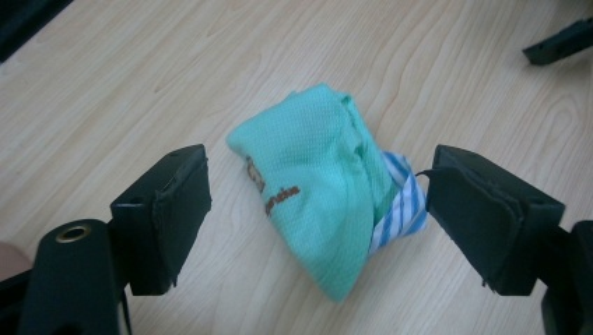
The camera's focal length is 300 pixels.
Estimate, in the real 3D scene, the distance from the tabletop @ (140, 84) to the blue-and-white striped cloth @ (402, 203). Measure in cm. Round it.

26cm

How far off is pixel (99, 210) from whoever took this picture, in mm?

241mm

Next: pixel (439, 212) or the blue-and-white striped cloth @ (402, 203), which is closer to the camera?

pixel (439, 212)

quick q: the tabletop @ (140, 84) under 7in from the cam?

no

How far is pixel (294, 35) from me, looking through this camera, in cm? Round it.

28cm

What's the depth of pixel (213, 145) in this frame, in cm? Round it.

25cm

